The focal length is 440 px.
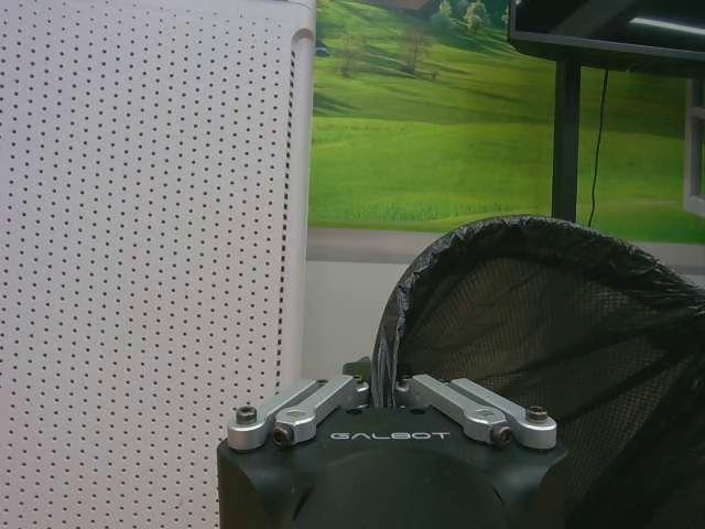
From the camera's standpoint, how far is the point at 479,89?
1150mm

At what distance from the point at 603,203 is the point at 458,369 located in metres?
1.12

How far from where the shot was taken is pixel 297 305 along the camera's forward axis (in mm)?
595

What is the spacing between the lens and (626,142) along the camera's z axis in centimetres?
118.4

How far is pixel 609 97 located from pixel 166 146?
3.853ft

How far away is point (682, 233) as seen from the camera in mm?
1196

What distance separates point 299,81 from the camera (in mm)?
591

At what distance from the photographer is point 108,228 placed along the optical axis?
55.5 centimetres

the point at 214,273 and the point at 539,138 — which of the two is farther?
the point at 539,138

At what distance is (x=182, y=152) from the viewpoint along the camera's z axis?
56.5cm

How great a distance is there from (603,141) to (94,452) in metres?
1.33

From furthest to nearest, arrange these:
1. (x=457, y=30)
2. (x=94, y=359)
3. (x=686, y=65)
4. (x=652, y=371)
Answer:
(x=457, y=30)
(x=686, y=65)
(x=94, y=359)
(x=652, y=371)

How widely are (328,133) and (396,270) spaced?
392 mm

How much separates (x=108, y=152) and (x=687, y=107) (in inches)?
56.72

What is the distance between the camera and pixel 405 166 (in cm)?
113.1

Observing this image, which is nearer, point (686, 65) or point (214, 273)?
point (214, 273)

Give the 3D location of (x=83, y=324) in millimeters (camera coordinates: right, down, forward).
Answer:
(-345, 69, 550)

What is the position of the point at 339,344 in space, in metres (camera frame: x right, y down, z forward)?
(-0.035, 0.189, 1.113)

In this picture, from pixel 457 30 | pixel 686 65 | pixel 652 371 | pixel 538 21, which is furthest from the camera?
pixel 457 30

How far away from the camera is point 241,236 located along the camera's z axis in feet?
1.88

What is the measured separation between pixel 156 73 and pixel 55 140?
155 millimetres

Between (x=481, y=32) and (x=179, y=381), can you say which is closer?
(x=179, y=381)

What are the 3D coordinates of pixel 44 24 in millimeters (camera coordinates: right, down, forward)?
(-394, -314, 550)
